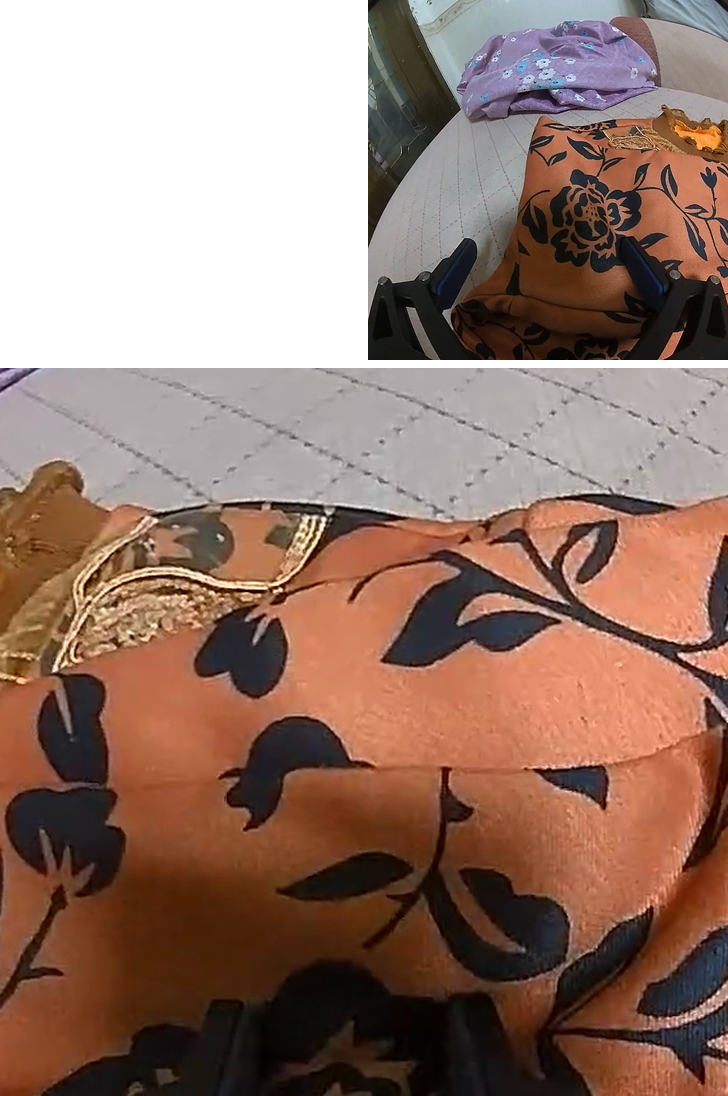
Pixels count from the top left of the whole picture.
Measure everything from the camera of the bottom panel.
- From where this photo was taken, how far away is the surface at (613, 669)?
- 13.4 cm
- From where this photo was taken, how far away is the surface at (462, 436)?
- 22.0 cm
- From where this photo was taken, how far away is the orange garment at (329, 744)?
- 13.7 cm
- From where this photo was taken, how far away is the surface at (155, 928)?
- 12.2 cm
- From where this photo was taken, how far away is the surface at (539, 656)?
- 13.7 cm
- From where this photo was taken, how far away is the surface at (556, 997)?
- 10.5 cm
